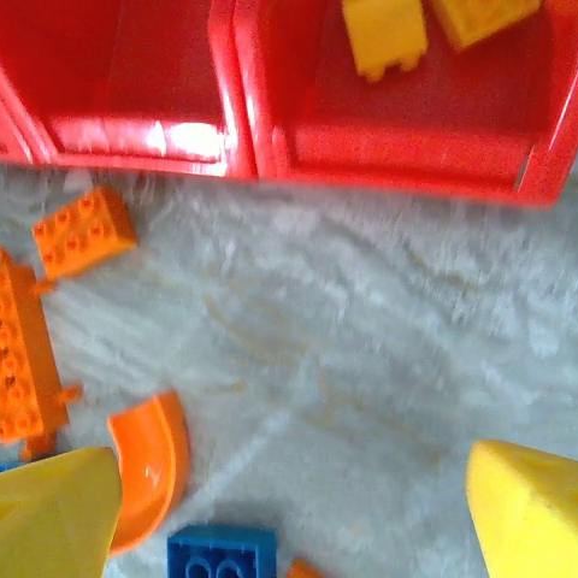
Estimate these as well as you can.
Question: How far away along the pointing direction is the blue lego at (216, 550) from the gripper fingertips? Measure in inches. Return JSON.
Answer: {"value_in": 3.0}

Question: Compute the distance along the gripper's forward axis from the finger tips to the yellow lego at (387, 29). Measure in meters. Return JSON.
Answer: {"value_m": 0.166}

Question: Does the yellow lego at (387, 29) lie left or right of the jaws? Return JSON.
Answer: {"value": "right"}

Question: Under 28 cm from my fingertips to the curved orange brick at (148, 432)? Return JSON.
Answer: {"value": true}

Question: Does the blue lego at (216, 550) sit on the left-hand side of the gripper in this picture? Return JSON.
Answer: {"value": true}

